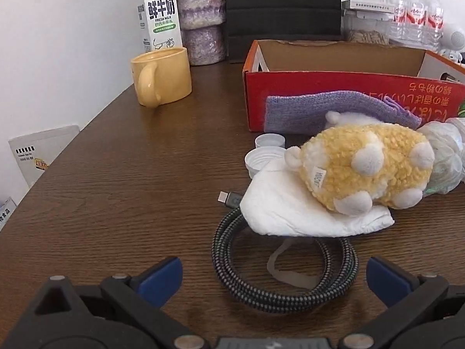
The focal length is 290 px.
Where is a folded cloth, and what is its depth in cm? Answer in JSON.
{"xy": [296, 207], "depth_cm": 16.9}
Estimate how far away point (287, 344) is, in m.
0.058
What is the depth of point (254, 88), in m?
0.286
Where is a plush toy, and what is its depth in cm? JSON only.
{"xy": [369, 169], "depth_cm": 15.9}
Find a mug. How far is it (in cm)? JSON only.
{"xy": [162, 78], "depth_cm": 39.0}
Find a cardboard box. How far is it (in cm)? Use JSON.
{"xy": [354, 83], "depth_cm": 28.1}
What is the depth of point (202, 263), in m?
0.182
